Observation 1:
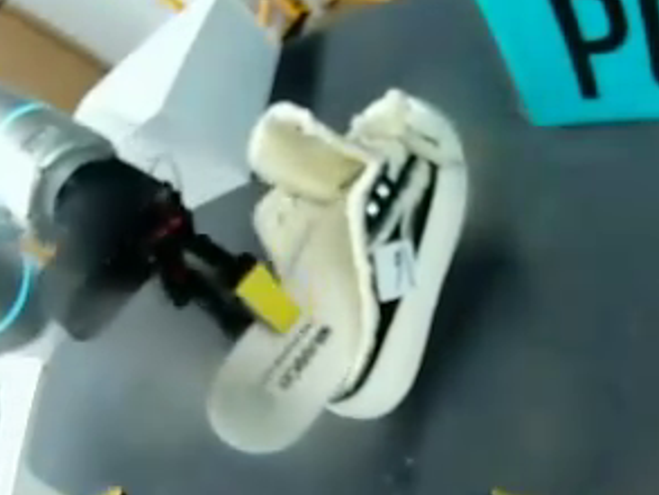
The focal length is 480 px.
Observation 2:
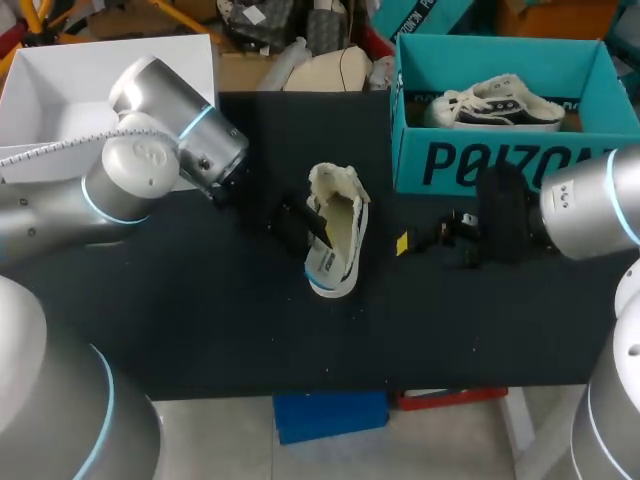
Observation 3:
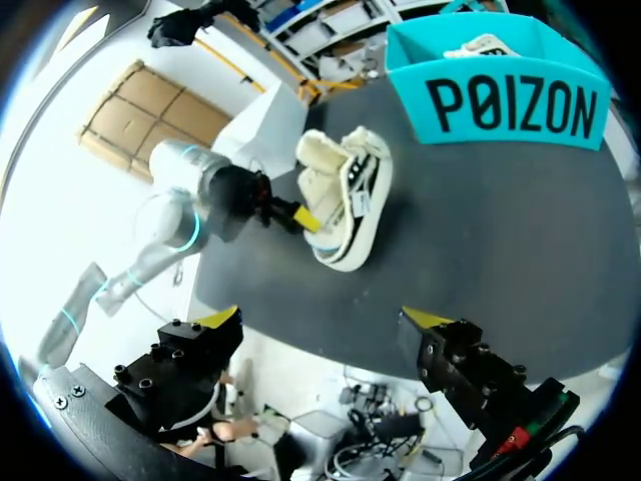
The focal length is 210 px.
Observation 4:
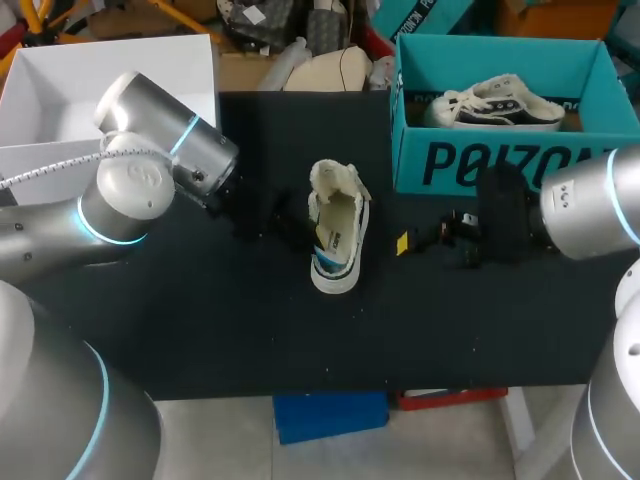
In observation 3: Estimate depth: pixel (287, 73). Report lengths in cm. ~182.6 centimetres
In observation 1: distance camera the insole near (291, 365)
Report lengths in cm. ~27.6 centimetres
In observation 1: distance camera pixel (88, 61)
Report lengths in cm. ~155.4 centimetres
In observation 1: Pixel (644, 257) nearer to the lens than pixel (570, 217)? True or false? true
